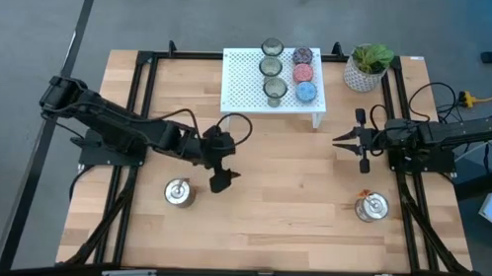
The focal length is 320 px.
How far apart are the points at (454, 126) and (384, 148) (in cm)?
18.9
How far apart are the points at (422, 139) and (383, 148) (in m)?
0.10
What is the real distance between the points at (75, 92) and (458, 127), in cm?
96.7
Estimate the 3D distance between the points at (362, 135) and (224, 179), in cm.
39.0
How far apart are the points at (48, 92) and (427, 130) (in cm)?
93.7
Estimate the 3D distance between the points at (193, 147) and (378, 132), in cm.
51.9
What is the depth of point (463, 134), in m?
0.83
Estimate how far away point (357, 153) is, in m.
0.92
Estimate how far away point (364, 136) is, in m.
0.86
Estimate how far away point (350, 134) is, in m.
0.94
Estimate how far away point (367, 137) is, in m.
0.85
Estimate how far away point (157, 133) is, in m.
0.73
